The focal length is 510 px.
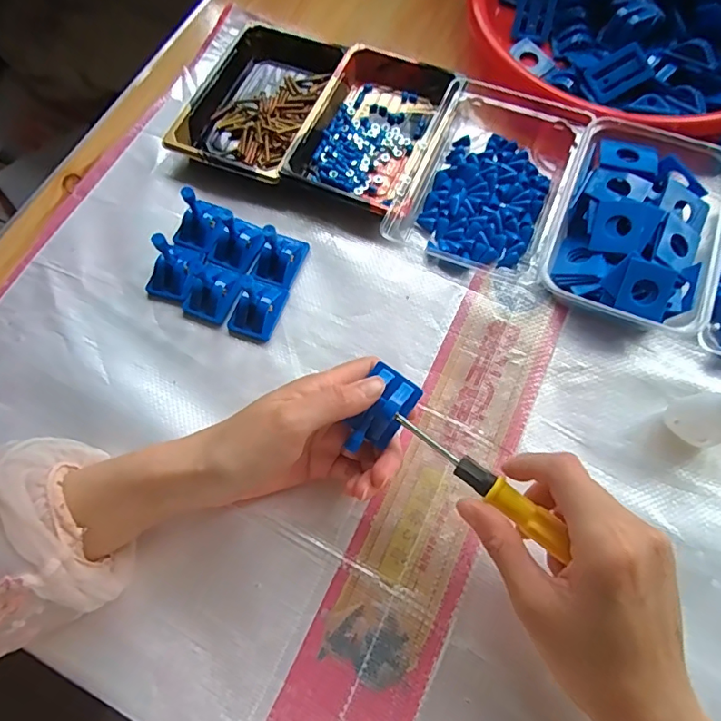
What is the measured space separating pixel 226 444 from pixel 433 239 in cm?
23.4

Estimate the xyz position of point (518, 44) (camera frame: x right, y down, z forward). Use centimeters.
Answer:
(14.9, -29.8, 48.1)

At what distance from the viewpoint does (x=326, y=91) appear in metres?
0.447

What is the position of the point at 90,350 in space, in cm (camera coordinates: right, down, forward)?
(-20.0, -0.8, 37.7)

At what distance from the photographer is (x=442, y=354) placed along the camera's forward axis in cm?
37.1

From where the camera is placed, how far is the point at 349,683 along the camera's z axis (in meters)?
0.292

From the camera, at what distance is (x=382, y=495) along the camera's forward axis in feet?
1.094

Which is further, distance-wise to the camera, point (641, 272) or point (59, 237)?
point (59, 237)

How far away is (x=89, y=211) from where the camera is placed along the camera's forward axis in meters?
0.432

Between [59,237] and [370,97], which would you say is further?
[370,97]

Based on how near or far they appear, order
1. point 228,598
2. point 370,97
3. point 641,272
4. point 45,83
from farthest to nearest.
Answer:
point 45,83 → point 370,97 → point 641,272 → point 228,598

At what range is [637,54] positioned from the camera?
1.399 ft

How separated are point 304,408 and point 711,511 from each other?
0.872 feet

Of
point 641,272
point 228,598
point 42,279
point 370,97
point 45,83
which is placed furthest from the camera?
point 45,83

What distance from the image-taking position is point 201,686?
0.296m

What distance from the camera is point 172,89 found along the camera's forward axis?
0.488 m

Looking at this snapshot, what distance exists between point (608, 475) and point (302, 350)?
0.741 feet

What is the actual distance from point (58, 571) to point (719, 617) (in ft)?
1.210

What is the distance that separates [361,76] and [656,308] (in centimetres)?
33.1

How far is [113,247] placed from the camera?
415 millimetres

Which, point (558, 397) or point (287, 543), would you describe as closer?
point (287, 543)

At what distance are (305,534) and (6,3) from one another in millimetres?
1206

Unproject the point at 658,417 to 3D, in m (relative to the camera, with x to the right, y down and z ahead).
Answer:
(0.203, 0.039, 0.347)
